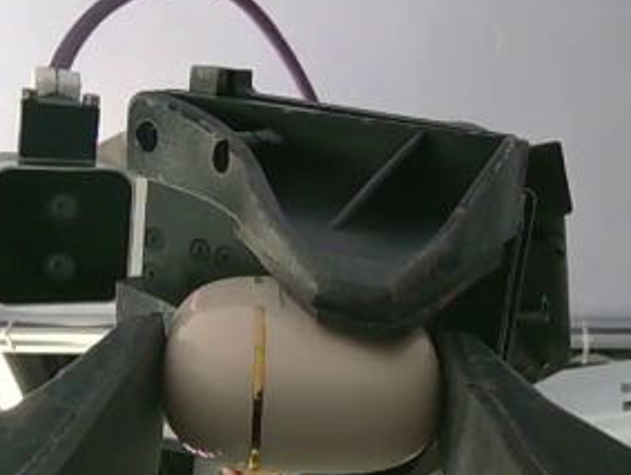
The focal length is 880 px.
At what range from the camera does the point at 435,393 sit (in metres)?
0.129

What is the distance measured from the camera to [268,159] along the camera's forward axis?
0.647 ft

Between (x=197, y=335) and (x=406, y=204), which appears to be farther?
(x=406, y=204)

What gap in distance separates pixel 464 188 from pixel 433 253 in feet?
0.158

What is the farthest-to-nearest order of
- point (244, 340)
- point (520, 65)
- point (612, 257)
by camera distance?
1. point (612, 257)
2. point (520, 65)
3. point (244, 340)

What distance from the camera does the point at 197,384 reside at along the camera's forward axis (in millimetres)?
125

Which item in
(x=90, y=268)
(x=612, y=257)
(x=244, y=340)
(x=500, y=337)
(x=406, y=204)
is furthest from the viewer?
(x=612, y=257)

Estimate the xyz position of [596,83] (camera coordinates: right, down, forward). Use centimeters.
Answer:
(22.7, -12.4, 70.2)

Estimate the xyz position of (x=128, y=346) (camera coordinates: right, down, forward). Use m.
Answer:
(-0.027, 0.016, 0.126)

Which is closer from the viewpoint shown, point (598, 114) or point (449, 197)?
point (449, 197)

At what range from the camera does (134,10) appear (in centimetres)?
71.6

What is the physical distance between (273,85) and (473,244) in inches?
24.01

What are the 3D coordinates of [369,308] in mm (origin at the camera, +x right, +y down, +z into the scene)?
(8, 10, 125)

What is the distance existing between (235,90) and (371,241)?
9.5 cm

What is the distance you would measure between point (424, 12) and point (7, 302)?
50.6cm

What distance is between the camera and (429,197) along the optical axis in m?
0.185

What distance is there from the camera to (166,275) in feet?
0.776

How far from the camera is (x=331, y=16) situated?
2.290 feet

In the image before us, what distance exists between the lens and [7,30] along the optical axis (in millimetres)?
748

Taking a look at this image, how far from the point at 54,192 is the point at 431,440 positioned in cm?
15.5

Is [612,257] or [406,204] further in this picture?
[612,257]

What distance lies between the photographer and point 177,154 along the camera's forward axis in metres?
0.209

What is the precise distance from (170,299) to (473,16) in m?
0.523
